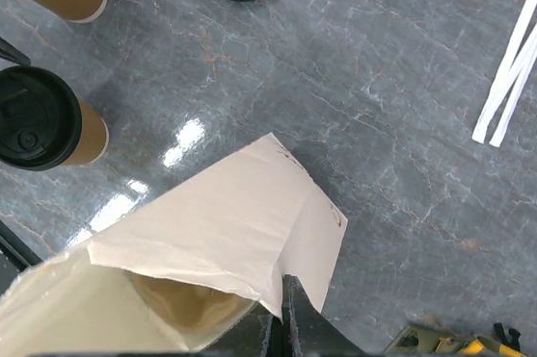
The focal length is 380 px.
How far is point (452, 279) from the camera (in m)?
0.44
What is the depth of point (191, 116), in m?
0.42
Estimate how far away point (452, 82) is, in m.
0.42
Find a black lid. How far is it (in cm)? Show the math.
Pixel: (32, 117)
Edge pixels: (31, 67), (31, 169)
Size in the image = 169 - 67 = 102 px
Physical size ≈ 8.6 cm
Distance = focal length × physical size / size in the image = 380 × 8.6 / 102 = 32.0 cm
